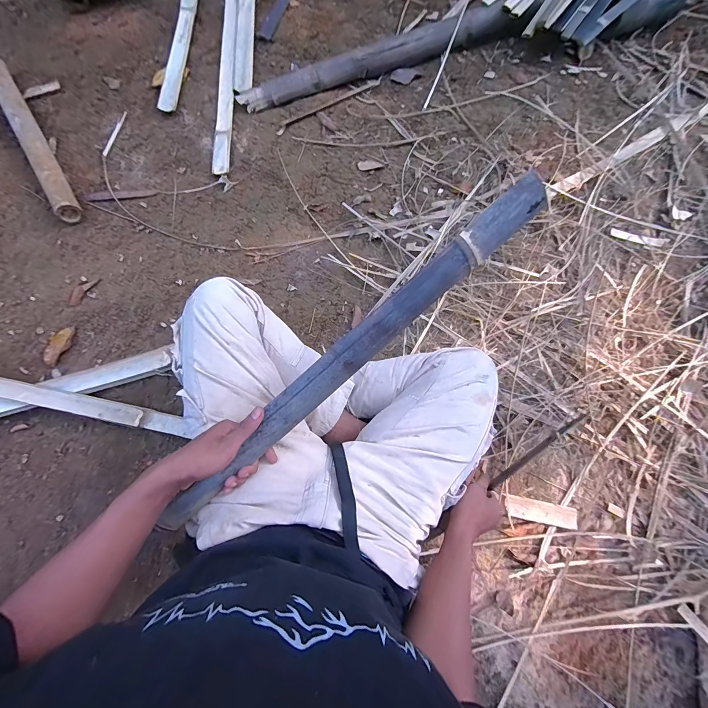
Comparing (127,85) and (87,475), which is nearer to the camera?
(87,475)

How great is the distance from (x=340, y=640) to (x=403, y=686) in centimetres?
5.0

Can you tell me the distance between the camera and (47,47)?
3.384ft

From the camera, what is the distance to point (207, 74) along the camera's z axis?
976 millimetres

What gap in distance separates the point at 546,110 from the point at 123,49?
4.244 ft

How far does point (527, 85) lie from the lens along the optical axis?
3.126ft

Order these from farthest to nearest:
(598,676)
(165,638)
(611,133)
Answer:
(611,133)
(598,676)
(165,638)

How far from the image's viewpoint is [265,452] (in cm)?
45.4

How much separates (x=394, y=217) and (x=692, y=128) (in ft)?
2.79

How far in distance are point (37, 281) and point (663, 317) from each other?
1.53m

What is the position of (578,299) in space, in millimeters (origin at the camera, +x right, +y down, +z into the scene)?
(521, -126, 759)

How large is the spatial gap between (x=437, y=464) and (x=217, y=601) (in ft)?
1.13

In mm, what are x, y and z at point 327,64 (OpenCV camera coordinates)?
(-77, -831, 937)

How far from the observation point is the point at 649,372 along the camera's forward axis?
2.390ft

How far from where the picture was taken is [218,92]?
3.123ft

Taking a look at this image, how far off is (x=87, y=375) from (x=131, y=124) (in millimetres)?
747

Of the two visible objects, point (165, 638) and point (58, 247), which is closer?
point (165, 638)

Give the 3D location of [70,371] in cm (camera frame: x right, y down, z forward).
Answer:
(-66.2, 4.0, 76.2)

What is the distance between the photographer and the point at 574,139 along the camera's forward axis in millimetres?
902

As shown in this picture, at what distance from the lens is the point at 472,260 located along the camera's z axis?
44.4 cm

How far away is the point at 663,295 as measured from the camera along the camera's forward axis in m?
0.79

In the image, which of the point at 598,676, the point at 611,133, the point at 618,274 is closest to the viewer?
the point at 598,676

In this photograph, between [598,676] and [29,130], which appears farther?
[29,130]
